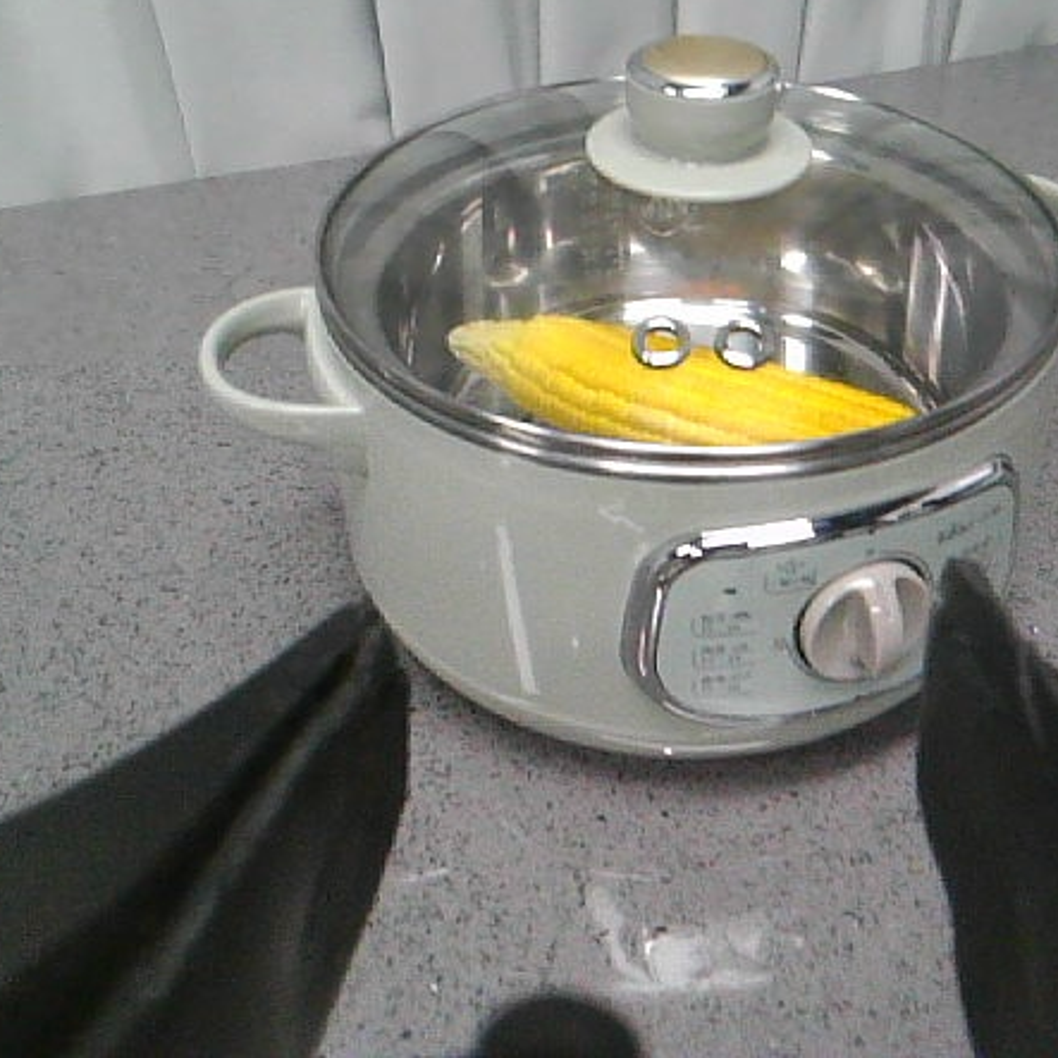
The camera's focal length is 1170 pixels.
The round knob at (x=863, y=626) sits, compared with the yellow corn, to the right in the photo.
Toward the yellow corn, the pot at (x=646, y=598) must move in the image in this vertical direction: up.
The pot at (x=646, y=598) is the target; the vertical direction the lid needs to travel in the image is down.
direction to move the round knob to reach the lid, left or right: left
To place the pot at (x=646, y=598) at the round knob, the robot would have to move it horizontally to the right in the image.
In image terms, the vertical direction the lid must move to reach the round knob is down.
